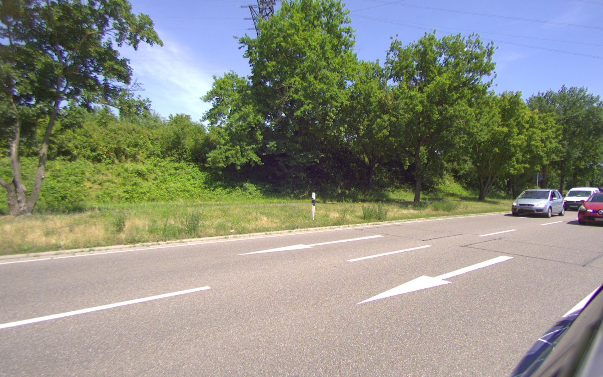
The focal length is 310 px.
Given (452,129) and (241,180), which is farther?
(241,180)

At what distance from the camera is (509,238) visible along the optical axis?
918cm

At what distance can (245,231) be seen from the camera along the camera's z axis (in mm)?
9681

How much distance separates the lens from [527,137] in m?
24.4

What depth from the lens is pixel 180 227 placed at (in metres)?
8.69

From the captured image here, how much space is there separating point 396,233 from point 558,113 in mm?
38056

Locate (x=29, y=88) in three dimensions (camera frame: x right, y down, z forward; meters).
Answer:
(-7.07, -2.46, 8.23)

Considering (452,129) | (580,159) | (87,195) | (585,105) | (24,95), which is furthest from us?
(580,159)

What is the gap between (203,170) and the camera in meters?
22.8

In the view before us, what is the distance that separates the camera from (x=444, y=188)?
4095 cm

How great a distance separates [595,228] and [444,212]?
6255 mm

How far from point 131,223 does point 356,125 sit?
17372mm

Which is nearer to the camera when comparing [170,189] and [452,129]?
[170,189]

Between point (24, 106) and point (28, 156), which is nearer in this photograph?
point (24, 106)

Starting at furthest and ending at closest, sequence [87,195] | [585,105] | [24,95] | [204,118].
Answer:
[585,105], [204,118], [87,195], [24,95]

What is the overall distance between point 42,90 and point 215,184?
11.8 m

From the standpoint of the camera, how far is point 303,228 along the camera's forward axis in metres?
10.8

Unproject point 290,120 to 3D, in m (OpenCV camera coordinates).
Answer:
(-0.40, -3.82, 19.15)

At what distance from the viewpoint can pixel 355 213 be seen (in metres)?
14.7

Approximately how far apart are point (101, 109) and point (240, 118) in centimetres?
1117

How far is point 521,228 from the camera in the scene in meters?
11.7

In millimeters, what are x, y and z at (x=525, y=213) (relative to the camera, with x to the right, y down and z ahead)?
(13686, 1667, 18736)

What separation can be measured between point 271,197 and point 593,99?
137ft
